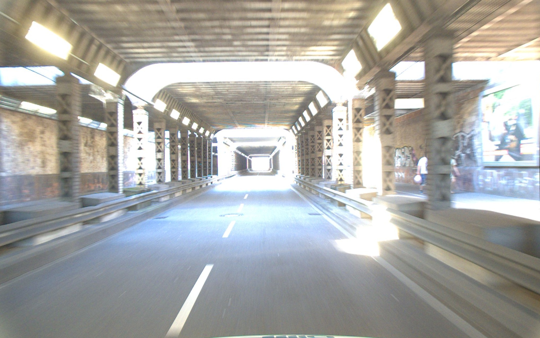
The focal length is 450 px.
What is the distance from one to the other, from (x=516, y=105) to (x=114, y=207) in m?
13.8

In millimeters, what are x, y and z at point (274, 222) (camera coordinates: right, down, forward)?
(0, 1501, 12677)

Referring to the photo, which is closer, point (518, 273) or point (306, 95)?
point (518, 273)

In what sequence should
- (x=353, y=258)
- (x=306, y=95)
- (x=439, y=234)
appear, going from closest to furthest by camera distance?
1. (x=439, y=234)
2. (x=353, y=258)
3. (x=306, y=95)

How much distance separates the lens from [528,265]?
14.7 ft

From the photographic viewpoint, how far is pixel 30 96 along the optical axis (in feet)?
64.2

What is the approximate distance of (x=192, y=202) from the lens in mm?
20362

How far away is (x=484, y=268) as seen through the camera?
5.38 m

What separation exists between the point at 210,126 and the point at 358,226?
1105 inches

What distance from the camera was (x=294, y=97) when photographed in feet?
74.6

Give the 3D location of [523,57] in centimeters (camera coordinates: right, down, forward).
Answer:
(811, -336, 1476)

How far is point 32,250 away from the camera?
26.0ft

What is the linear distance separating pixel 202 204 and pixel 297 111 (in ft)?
37.6

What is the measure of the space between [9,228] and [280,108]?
2007 centimetres

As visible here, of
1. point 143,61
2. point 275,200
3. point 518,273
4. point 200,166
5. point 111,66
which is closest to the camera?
point 518,273

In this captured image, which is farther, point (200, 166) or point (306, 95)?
point (200, 166)

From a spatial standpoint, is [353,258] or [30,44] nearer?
[353,258]

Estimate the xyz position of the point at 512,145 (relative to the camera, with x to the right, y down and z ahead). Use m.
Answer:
(8.56, -0.71, 16.33)

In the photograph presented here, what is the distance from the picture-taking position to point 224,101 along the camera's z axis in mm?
23775

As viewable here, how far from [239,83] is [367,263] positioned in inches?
498

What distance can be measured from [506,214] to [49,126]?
74.3 ft

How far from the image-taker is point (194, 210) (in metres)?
16.9

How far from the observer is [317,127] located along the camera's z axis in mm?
24321
